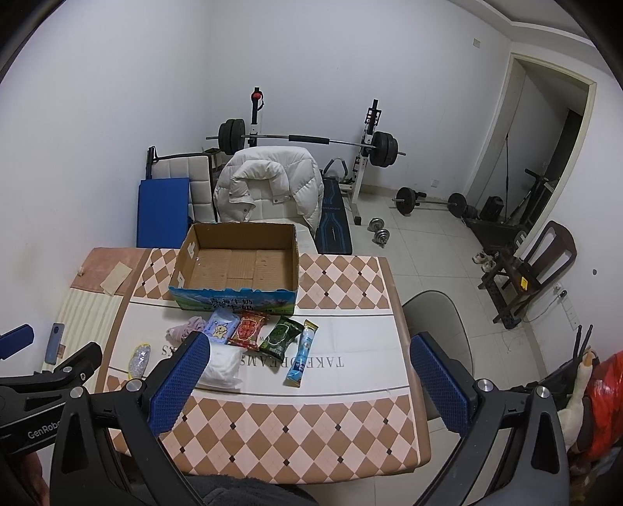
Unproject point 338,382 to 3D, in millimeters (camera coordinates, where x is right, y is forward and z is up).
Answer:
(65, 506, -275)

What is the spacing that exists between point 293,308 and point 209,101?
2006 millimetres

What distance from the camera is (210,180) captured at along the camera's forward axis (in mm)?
1114

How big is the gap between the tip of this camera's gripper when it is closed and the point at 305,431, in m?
0.433

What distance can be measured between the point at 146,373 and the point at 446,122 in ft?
9.096

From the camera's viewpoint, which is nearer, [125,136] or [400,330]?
[400,330]

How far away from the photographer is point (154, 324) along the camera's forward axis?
0.534m

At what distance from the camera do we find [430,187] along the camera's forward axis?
238.9 centimetres

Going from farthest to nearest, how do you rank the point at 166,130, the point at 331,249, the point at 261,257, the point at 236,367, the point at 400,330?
the point at 331,249 → the point at 166,130 → the point at 261,257 → the point at 400,330 → the point at 236,367

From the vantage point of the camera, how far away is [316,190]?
4.005 feet

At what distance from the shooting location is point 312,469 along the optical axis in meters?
0.359

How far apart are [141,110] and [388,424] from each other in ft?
5.125

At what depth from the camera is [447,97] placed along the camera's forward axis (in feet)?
5.248

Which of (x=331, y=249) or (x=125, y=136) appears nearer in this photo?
(x=125, y=136)

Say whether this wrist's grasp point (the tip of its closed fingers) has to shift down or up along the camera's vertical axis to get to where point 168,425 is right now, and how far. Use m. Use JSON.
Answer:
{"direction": "down", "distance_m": 0.027}

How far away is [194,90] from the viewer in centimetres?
129.1

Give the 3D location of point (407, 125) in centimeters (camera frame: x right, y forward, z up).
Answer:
(92.0, 187.0, 130.8)

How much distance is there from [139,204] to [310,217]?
3.016 ft

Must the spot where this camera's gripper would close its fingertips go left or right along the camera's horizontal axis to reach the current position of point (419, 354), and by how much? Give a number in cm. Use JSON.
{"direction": "right", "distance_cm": 5.3}

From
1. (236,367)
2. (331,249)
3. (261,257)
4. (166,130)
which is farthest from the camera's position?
(331,249)

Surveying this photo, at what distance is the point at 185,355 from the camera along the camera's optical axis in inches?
3.65

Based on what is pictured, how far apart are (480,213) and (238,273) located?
3108 mm

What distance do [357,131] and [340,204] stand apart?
29.60 inches

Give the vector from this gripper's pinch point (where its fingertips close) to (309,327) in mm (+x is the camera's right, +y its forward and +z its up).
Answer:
(-3, 451, -121)

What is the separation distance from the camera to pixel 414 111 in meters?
1.757

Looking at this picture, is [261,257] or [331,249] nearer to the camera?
[261,257]

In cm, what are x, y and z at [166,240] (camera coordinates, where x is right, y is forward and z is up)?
(-70.8, 103.0, 11.5)
